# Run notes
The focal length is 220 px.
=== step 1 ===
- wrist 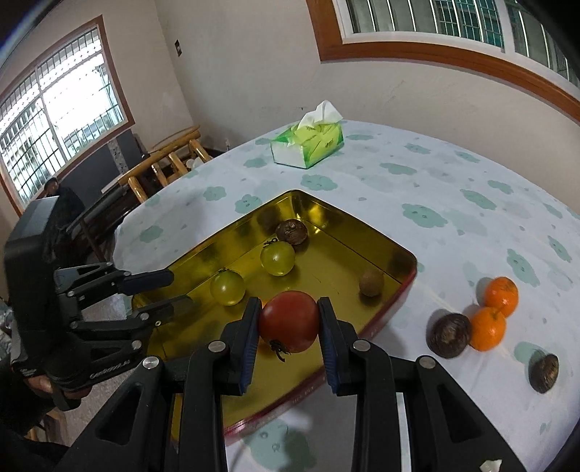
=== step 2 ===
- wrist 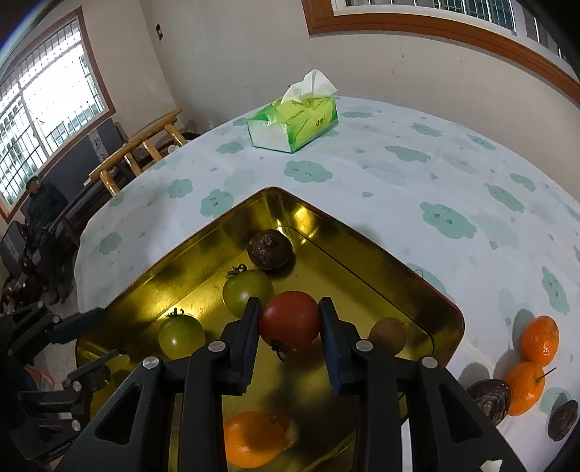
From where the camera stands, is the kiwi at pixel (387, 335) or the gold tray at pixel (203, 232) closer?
the kiwi
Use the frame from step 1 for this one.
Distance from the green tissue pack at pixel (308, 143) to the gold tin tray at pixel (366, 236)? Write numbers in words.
twenty-five centimetres
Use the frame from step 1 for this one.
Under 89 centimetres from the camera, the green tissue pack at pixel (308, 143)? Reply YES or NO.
YES
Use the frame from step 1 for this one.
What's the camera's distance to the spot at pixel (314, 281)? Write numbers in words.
twenty-three centimetres
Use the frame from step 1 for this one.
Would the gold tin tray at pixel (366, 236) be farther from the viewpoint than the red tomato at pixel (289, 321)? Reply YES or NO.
YES
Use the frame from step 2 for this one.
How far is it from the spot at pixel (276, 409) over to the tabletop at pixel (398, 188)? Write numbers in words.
twenty-four centimetres
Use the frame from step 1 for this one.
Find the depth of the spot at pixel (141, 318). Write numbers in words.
thirteen centimetres
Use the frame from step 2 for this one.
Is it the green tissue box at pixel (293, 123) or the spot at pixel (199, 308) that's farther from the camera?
the green tissue box at pixel (293, 123)
